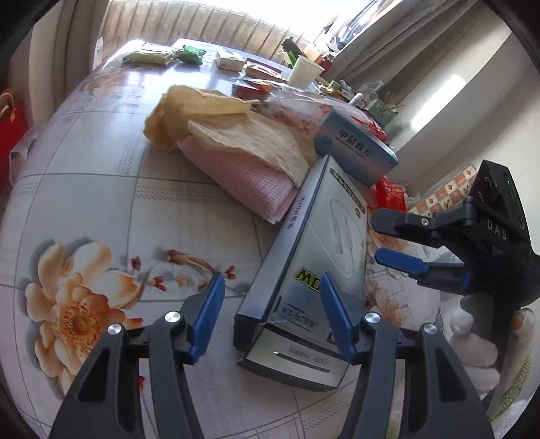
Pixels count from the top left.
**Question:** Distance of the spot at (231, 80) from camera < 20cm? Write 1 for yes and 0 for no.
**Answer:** 0

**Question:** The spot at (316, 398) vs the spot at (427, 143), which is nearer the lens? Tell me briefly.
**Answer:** The spot at (316, 398), I think.

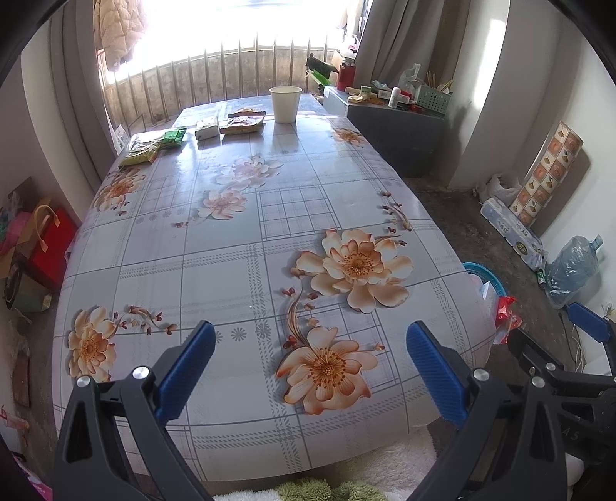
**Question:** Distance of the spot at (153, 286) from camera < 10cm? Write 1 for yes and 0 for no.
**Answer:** 0

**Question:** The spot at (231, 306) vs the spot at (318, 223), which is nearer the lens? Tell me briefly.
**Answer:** The spot at (231, 306), I think.

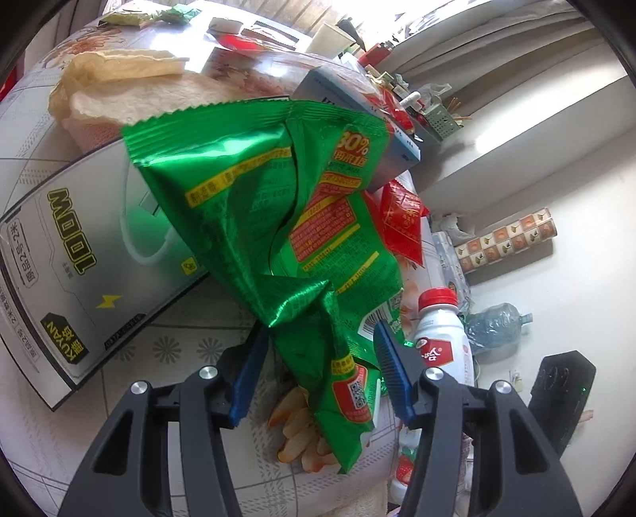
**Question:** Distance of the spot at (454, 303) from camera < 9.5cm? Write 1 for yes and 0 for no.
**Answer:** 0

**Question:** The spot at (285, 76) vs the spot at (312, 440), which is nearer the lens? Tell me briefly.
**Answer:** The spot at (312, 440), I think.

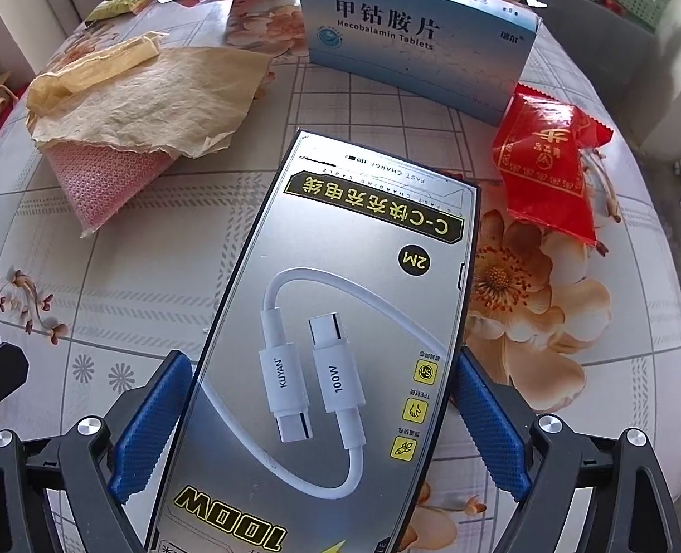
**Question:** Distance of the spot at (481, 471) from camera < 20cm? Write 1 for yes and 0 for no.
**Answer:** 1

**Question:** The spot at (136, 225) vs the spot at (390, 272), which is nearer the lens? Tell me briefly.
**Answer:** The spot at (390, 272), I think.

